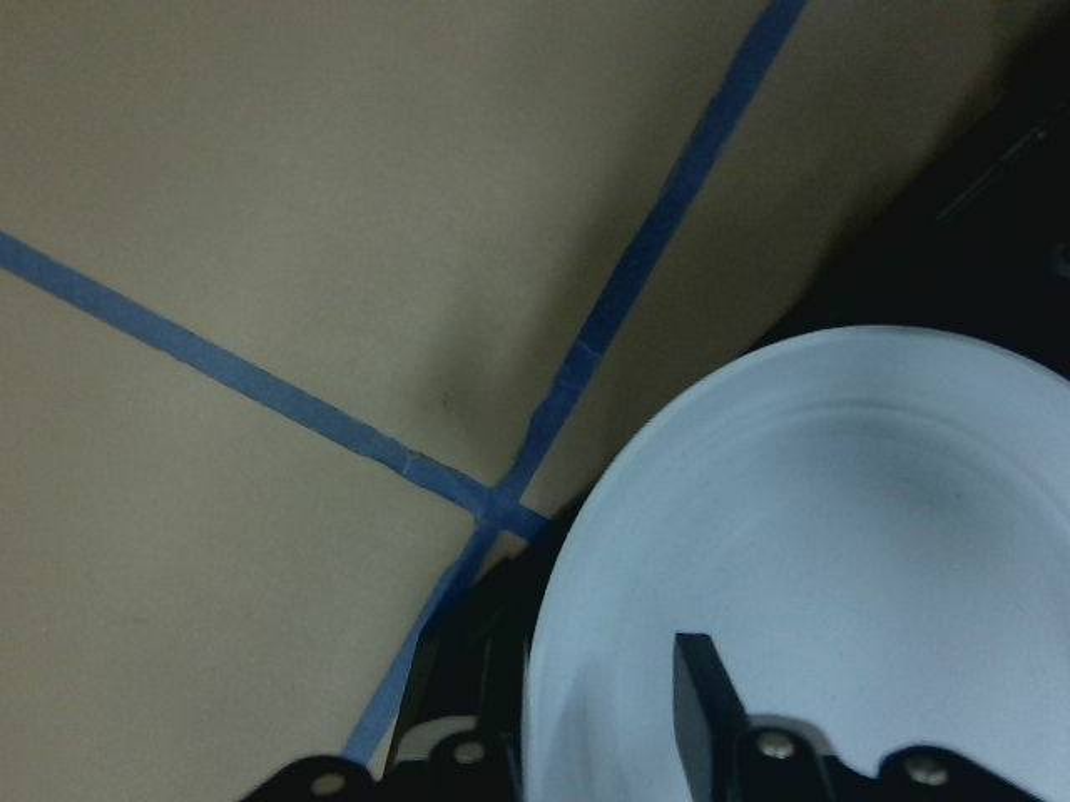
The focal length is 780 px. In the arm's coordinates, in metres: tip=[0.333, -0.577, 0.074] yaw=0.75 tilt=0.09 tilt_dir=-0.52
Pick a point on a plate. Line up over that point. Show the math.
Plate: pixel (845, 508)
Spot straight below the gripper: (587, 613)
Offset right in the image: about 0.071 m
Offset up in the image: about 0.017 m
Image right, in the arm's axes = (cos(yaw), sin(yaw)) = (cos(0.75), sin(0.75)) = (0.732, 0.682)
Image up, in the arm's axes = (-sin(yaw), cos(yaw)) = (-0.682, 0.732)
Move = offset right * image right + offset up * image up = 0.071 * (0.732, 0.682) + 0.017 * (-0.682, 0.732) = (0.040, 0.061) m
New position = tip + move = (0.333, -0.577) + (0.040, 0.061) = (0.373, -0.516) m
Distance to move = sqrt(0.040^2 + 0.061^2) = 0.073 m
Lined up before moving (within 0.02 m)? 0.073 >= 0.02, so no
